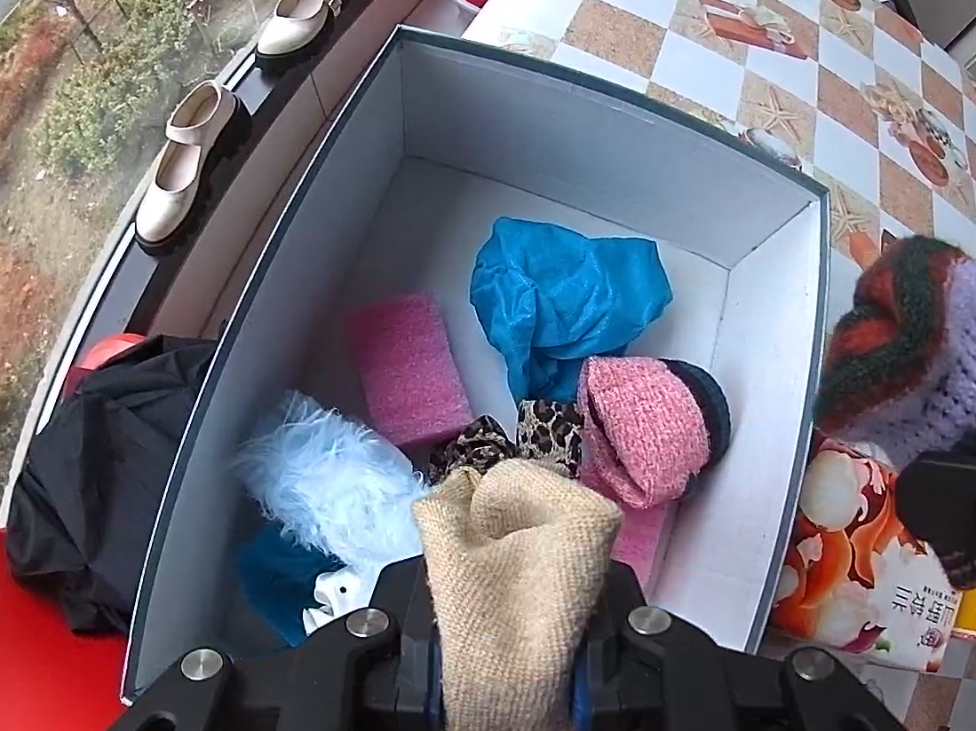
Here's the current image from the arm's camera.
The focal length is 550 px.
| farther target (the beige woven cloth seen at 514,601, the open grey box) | the open grey box |
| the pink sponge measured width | 43 mm |
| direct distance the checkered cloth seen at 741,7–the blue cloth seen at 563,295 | 355 mm |
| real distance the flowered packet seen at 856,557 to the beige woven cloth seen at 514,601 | 208 mm |
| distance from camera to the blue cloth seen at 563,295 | 226 mm |
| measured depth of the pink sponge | 242 mm |
